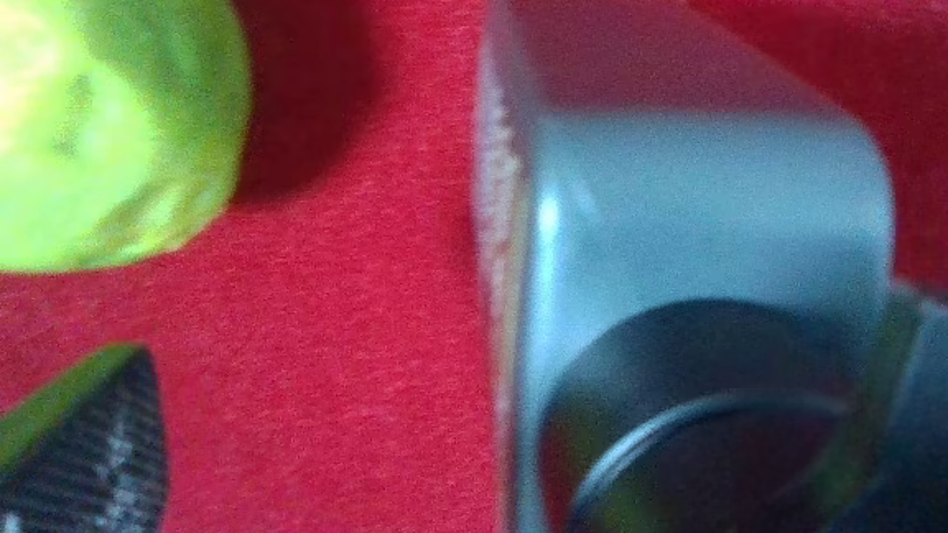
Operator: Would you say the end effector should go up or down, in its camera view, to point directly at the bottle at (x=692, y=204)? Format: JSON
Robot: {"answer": "up"}
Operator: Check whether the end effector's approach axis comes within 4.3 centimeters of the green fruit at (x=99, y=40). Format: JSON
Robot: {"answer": false}
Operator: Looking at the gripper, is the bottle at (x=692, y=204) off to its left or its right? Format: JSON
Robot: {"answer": "right"}
